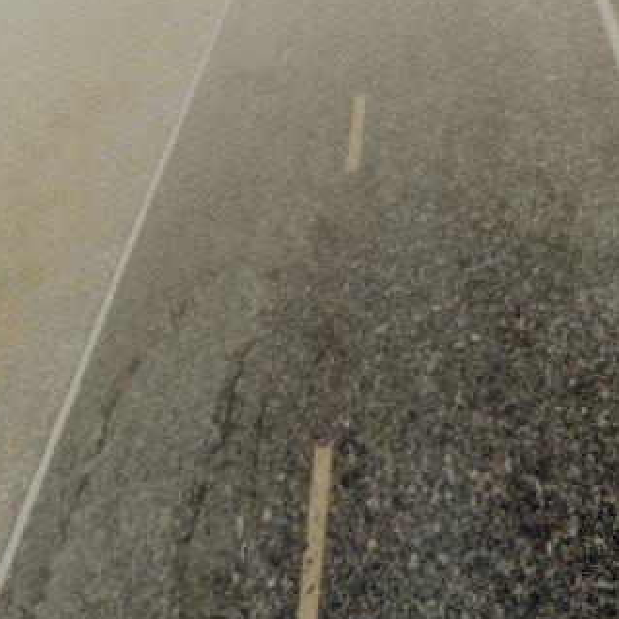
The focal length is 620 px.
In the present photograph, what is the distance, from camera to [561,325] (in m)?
5.64

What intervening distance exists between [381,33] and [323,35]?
1.27 meters

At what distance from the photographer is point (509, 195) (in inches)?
274

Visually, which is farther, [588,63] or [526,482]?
[588,63]

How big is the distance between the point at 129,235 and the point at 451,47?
5.68m

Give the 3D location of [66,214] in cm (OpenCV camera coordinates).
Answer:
(-406, -160, 1125)

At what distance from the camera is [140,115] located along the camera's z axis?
12885 mm

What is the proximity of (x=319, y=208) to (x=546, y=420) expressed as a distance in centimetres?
425

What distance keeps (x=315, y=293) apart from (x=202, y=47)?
8.65 metres

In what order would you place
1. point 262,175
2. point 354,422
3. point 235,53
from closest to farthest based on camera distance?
point 354,422 < point 262,175 < point 235,53

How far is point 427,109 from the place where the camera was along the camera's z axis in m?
8.57

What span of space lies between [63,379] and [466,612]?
617cm

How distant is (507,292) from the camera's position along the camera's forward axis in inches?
241

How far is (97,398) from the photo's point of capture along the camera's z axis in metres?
7.84

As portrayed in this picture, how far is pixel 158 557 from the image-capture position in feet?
19.5

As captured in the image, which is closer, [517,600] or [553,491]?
[517,600]

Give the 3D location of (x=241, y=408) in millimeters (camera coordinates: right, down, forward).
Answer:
(-680, 1055, 6642)

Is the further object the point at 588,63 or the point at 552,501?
the point at 588,63

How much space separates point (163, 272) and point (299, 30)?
5789 millimetres

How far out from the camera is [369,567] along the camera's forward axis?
4976mm

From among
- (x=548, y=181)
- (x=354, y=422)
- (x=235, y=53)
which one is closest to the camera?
(x=354, y=422)

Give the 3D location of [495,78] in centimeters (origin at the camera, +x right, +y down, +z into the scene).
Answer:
(260, -317, 843)

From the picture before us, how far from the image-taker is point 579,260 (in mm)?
6012
